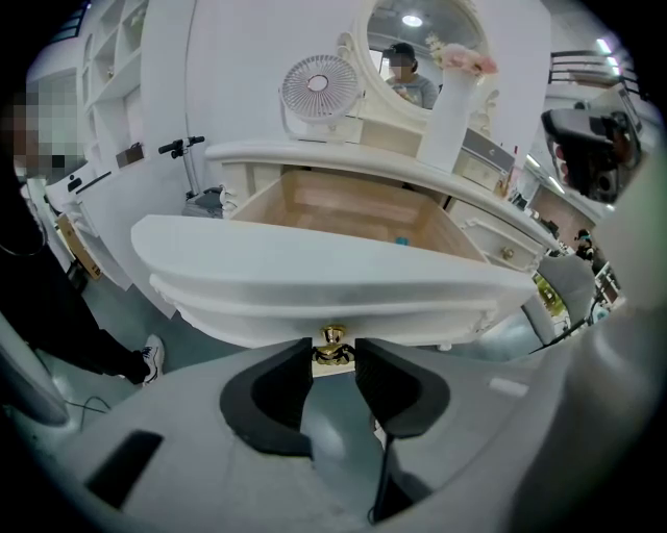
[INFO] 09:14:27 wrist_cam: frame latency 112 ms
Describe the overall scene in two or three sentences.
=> A gripper with black fingers is in front of an ornate white dressing table in a bright indoor room. The table has a mirror, a fan and a white vase with pink flowers, and a person is partly visible at the left. White shelves stand on the left, with a grey chair on the right.
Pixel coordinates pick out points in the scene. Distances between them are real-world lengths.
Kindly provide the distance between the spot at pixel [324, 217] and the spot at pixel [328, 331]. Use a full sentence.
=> Measured point to point, the spot at pixel [324, 217] and the spot at pixel [328, 331] are 10.5 inches apart.
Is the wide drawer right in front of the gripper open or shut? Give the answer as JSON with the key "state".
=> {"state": "open"}
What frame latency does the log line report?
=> 112 ms
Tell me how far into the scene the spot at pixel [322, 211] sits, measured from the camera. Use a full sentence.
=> The picture puts the spot at pixel [322, 211] at a depth of 13.1 inches.
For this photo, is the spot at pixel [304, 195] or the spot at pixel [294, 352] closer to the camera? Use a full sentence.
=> Measured from the camera, the closer of the spot at pixel [304, 195] and the spot at pixel [294, 352] is the spot at pixel [294, 352].
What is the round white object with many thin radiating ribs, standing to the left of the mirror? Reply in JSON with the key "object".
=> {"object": "fan"}
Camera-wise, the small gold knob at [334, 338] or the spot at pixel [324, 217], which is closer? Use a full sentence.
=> Between the small gold knob at [334, 338] and the spot at pixel [324, 217], the lens is nearest to the small gold knob at [334, 338].
